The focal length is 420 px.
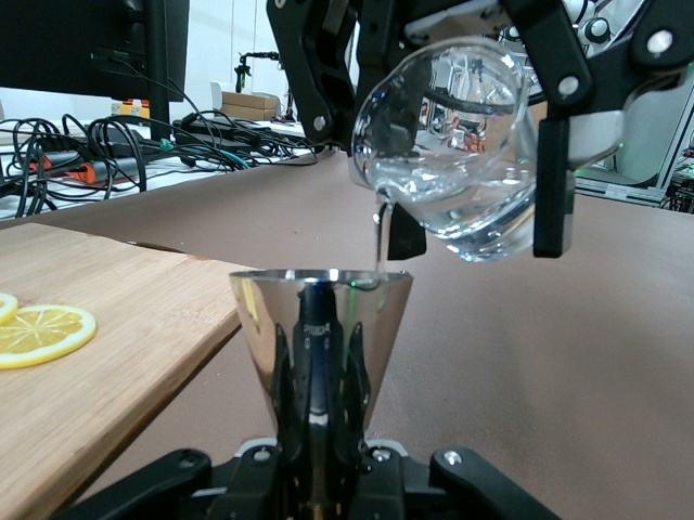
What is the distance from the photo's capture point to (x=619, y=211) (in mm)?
1001

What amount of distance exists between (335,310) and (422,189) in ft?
0.411

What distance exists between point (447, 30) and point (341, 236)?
0.315 metres

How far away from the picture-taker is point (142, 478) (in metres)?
0.106

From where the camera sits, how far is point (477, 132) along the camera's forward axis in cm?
21.6

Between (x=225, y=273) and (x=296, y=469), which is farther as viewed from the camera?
(x=225, y=273)

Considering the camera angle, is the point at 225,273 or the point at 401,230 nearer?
the point at 401,230

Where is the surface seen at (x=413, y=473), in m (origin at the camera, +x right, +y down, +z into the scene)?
(0.017, 0.058, 0.115)

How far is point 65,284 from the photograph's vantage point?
281 millimetres

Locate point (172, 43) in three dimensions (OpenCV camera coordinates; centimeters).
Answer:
(-41.6, -51.7, 97.5)

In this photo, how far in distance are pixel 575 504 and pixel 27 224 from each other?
0.461m

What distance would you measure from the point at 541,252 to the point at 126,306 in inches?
9.68

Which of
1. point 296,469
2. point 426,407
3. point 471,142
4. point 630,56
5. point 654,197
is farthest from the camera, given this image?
point 654,197

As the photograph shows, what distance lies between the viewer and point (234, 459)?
0.120 metres

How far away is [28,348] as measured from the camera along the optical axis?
209 mm

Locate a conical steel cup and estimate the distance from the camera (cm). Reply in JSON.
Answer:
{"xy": [322, 319], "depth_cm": 10.2}

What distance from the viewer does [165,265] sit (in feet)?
1.083

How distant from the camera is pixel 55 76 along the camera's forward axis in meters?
0.721
